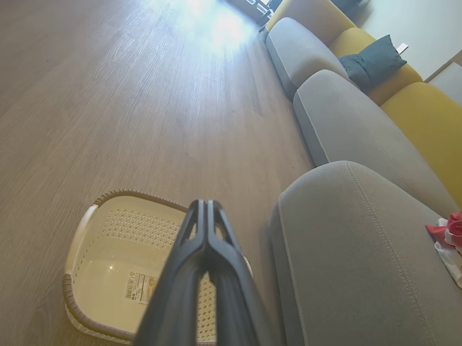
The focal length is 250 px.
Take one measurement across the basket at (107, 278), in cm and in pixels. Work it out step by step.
Actual size: about 22.5 cm
Opposite edges: (86, 332), (142, 192)
Apparent size = sqrt((142 - 86)^2 + (332 - 192)^2) = 151 px
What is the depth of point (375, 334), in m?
0.399
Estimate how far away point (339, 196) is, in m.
0.583
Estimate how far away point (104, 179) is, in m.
0.614
